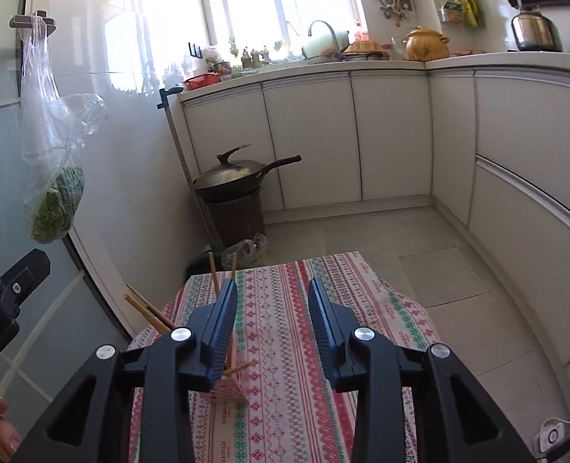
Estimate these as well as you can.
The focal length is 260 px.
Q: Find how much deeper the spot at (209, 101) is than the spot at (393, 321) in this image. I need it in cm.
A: It's 64.0 cm deeper.
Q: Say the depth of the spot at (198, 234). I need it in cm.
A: I'd say 119.0 cm.
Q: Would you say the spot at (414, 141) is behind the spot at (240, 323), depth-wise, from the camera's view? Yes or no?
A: yes
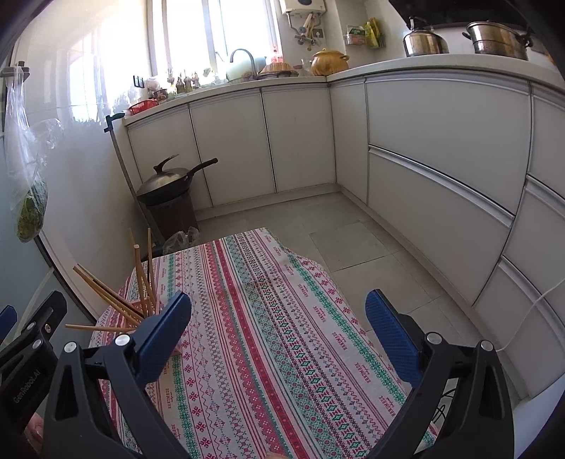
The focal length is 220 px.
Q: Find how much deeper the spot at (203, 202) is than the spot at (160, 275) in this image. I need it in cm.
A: It's 74.9 cm deeper.
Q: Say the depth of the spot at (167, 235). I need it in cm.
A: I'd say 106.3 cm.
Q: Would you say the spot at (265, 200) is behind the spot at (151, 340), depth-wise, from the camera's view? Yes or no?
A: yes
